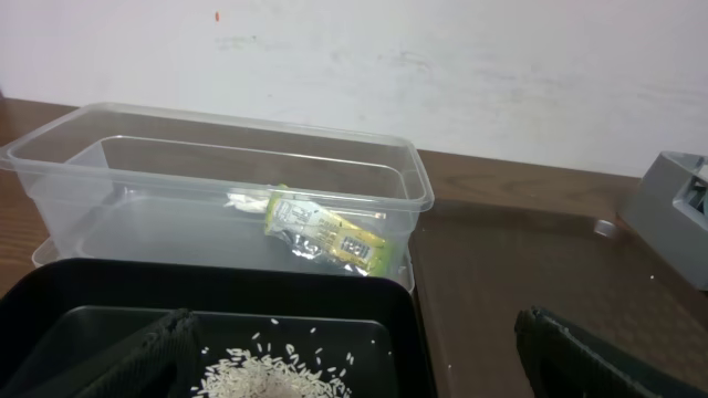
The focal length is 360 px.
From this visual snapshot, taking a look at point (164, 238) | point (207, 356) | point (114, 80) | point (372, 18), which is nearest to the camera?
point (207, 356)

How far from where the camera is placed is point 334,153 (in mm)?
382

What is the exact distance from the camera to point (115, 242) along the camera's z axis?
29.1 centimetres

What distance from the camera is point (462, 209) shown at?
450mm

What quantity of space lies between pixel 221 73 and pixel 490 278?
0.481 metres

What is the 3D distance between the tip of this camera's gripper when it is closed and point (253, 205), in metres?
0.190

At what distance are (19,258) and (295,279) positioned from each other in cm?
25.0

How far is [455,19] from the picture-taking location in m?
0.516

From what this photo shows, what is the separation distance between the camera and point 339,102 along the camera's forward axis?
578mm

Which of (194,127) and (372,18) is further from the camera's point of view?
(372,18)

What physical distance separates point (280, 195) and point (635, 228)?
0.492 meters

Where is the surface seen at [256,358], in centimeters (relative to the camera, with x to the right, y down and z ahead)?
(-7.2, 11.3, 25.5)

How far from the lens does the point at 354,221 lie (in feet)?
0.922

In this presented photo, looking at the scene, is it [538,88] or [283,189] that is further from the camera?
[538,88]

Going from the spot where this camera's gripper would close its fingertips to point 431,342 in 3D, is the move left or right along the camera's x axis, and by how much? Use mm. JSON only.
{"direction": "right", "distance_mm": 61}

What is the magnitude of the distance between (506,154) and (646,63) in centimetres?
24.2

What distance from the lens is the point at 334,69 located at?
0.551 metres

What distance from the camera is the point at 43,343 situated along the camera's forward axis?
0.245 meters

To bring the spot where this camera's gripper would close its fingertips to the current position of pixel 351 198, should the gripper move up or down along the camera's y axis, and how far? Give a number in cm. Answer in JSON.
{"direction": "up", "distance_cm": 3.5}

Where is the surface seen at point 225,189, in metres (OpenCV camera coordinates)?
(-0.094, -0.008, 0.257)

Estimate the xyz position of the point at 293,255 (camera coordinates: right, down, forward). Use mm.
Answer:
(-54, 48, 306)

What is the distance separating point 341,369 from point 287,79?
44.4cm

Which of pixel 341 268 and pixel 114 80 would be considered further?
pixel 114 80

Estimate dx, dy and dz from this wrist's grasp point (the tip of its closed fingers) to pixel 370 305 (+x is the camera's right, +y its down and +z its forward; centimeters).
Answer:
(1.2, 5.3, 19.8)

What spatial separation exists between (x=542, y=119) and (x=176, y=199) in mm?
569

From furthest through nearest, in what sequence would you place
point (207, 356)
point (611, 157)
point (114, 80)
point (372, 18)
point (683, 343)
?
point (611, 157), point (114, 80), point (372, 18), point (683, 343), point (207, 356)

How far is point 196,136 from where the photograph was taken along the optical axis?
0.372m
